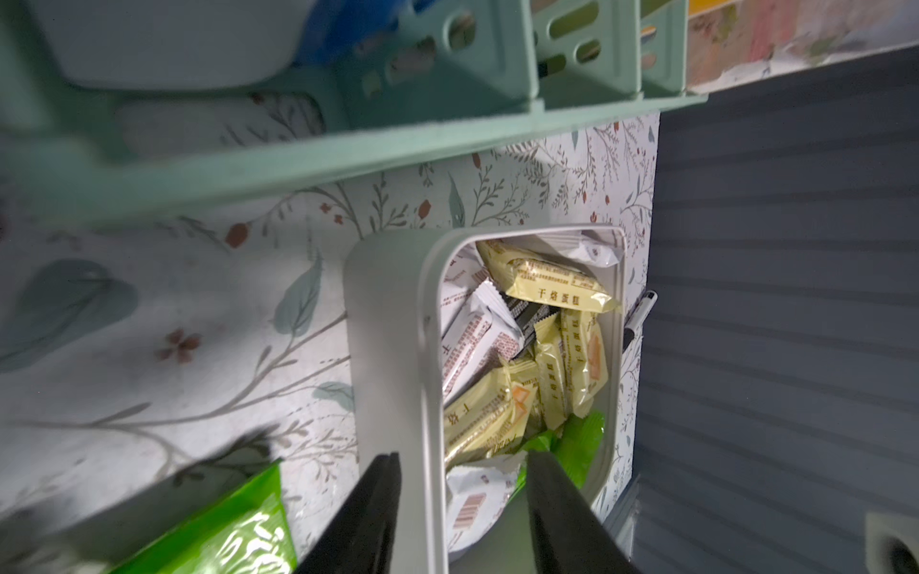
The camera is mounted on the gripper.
Which side of the fingers is the white packet at x=480, y=483 on, and how far over (cm)? Answer: Right by 1.1 centimetres
in gripper frame, up/down to the white packet at x=480, y=483 (cm)? Answer: Down by 7.5 centimetres
How far should the end effector advance along its axis to be level with the white packet at x=480, y=483 (cm)? Answer: 4.5 centimetres
